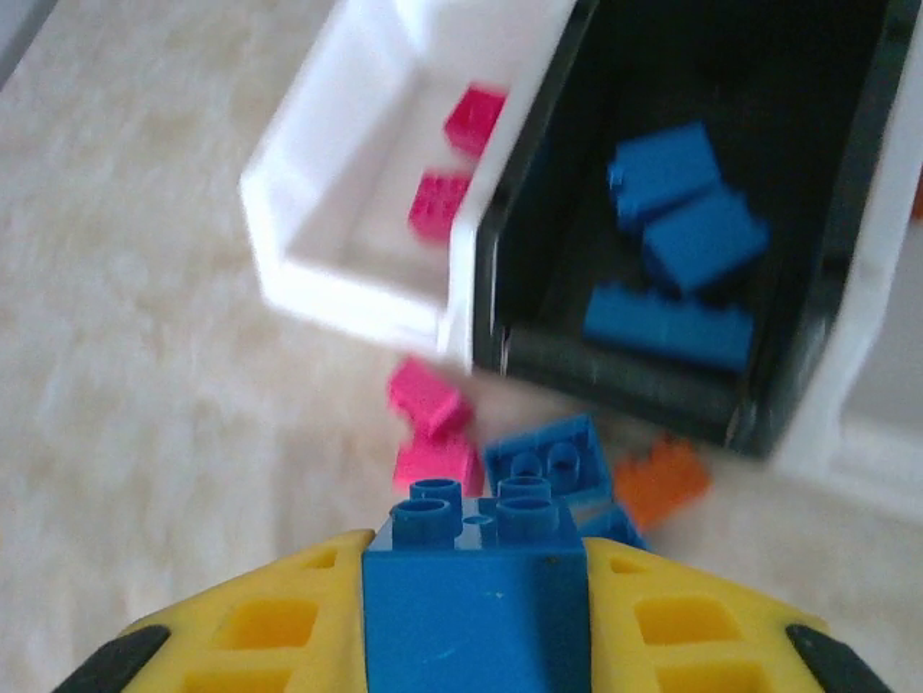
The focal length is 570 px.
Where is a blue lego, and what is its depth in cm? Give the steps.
Location: (476, 599)
Opposite edges: (362, 586), (587, 586)
Size in pixels = 587 - 362 = 225 px
True size ≈ 3.0 cm
Distance from the camera = focal length × true size / size in pixels = 570 × 3.0 / 225 = 7.6 cm
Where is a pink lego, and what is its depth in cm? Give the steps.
Location: (469, 126)
Opposite edges: (459, 149), (485, 88)
Size in pixels = √((485 - 459)² + (149 - 88)²) = 66 px
True size ≈ 3.4 cm
Distance from the camera = focal length × true size / size in pixels = 570 × 3.4 / 66 = 29.4 cm
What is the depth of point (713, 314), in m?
0.222
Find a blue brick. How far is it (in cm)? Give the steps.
Location: (703, 241)
Opposite edges: (686, 206), (723, 279)
Size in pixels = √((723 - 686)² + (279 - 206)²) = 82 px
True size ≈ 3.5 cm
Distance from the camera = focal length × true size / size in pixels = 570 × 3.5 / 82 = 24.3 cm
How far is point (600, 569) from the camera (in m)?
0.078
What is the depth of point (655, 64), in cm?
26.7
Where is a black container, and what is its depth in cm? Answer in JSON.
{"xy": [789, 80], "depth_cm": 24.7}
